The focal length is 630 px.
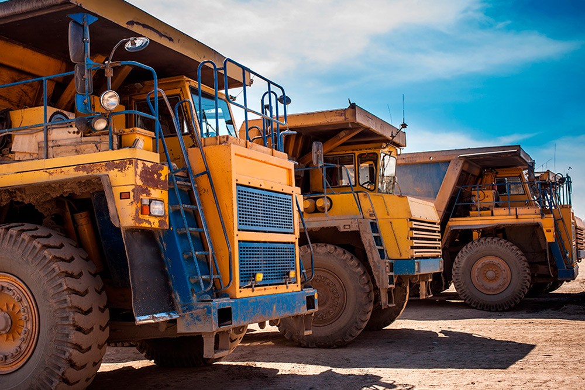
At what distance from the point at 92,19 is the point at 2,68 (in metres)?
1.47

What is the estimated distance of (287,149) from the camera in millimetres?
10281

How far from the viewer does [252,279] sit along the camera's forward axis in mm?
5719

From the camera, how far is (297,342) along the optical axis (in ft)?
29.4

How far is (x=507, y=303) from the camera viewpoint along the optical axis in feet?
43.1

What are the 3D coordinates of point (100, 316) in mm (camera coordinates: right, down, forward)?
(-1503, 947, 4938)

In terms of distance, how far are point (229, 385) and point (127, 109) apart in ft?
10.8

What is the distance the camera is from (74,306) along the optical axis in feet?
15.7

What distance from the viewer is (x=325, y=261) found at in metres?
9.12

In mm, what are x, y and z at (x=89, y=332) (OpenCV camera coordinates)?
(-1549, 1055, 4824)

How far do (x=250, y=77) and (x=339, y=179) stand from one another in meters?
3.09

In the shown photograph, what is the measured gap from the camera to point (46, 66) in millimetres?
6582

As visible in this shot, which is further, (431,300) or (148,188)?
(431,300)

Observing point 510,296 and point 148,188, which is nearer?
point 148,188

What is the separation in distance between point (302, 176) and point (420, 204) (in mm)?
1959

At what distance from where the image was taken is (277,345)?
29.9 feet

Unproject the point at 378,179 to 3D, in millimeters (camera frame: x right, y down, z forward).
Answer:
(1436, -255, 10578)

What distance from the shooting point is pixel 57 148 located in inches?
213

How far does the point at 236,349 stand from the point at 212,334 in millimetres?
3722

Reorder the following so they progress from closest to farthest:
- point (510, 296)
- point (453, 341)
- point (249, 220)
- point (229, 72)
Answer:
point (249, 220) → point (229, 72) → point (453, 341) → point (510, 296)

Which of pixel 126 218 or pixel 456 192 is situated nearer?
pixel 126 218

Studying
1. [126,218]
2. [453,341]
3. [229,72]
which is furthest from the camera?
[453,341]

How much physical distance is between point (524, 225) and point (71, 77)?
1042 centimetres
